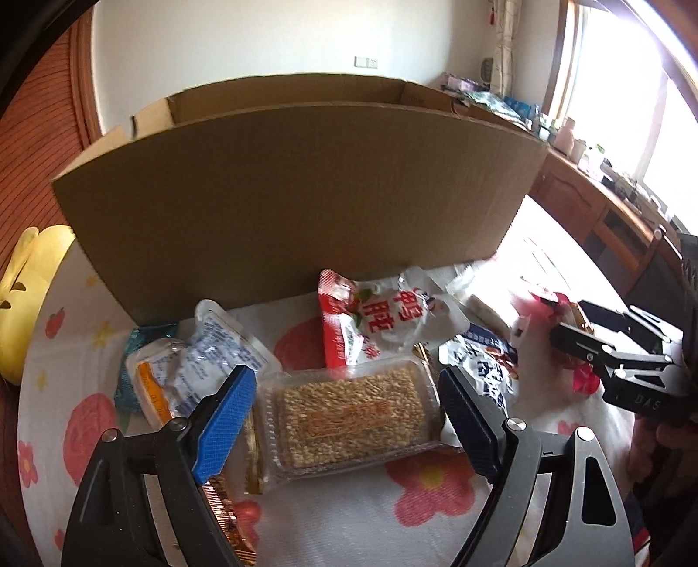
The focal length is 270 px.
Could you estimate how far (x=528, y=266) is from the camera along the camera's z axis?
0.22 meters

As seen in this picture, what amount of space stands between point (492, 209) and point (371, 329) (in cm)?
10.6

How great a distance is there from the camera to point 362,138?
0.09 metres

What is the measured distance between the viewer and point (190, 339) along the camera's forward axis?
0.12m

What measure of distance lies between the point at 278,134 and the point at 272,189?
22 millimetres

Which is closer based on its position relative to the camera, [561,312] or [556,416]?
[556,416]

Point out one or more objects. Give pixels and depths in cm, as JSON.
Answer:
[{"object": "cardboard box", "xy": [296, 196], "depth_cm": 9.8}]

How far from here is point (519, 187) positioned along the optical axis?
0.13 m

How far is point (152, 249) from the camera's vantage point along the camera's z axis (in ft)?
0.29

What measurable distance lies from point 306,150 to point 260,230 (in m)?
0.04

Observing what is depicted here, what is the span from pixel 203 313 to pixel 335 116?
11.4 centimetres

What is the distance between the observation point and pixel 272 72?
1160mm

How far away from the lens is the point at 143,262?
0.09m

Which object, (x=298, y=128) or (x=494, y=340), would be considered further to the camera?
(x=494, y=340)

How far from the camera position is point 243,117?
0.07 m

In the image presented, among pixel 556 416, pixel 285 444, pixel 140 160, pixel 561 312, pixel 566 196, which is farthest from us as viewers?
pixel 566 196

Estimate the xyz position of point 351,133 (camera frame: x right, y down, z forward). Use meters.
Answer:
(0.002, -0.057, 0.082)

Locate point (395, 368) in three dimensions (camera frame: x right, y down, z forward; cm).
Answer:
(2.4, 3.6, 12.7)
